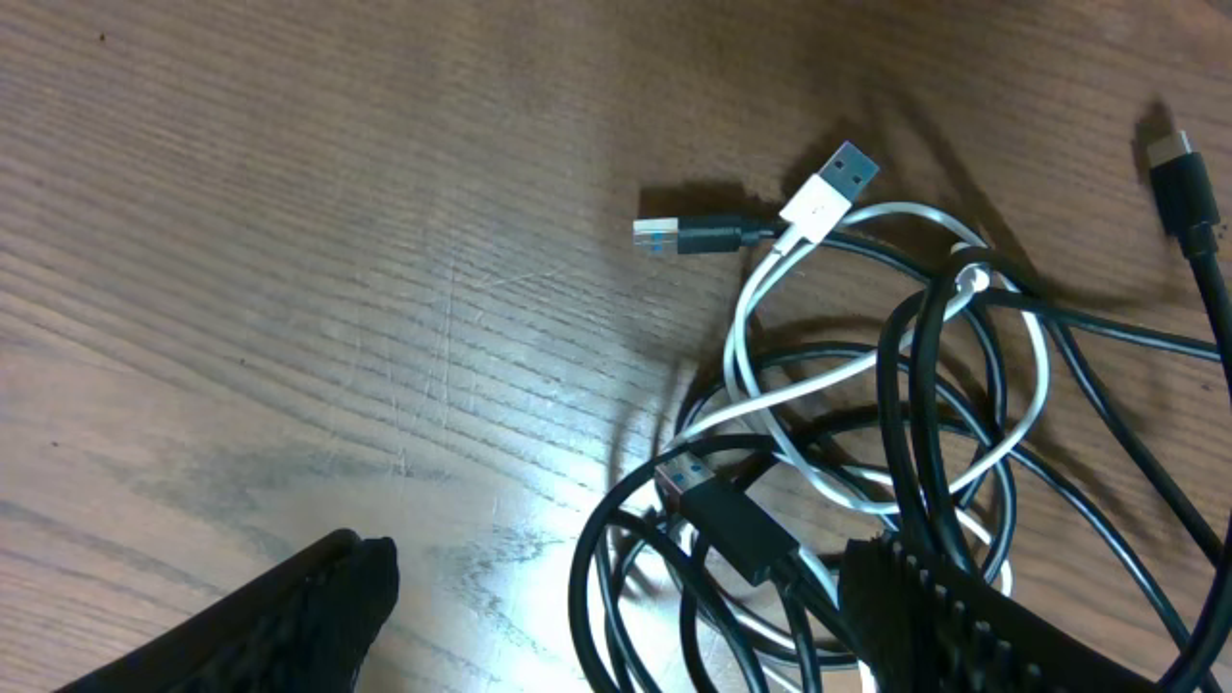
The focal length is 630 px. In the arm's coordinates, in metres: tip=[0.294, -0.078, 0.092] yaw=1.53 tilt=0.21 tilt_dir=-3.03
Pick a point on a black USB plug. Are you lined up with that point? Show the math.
Black USB plug: at (728, 518)
Going straight down, the gripper lands at: (629, 374)
Error right in the picture ~ 0.025 m
Error up in the picture ~ -0.019 m
Picture right, in the arm's axes = (cos(yaw), sin(yaw)) = (cos(1.53), sin(1.53)) = (0.041, 0.999)
Picture up, in the arm's axes = (-sin(yaw), cos(yaw)) = (-0.999, 0.041)
Move = error right * picture right + error up * picture up = 0.025 * (0.041, 0.999) + (-0.019) * (-0.999, 0.041) = (0.020, 0.024) m
Goal = tip + move = (0.294, -0.078) + (0.020, 0.024) = (0.314, -0.054) m
Length of the move = sqrt(0.020**2 + 0.024**2) = 0.031 m
Lined up (within 0.02 m)? 0.031 >= 0.02, so no
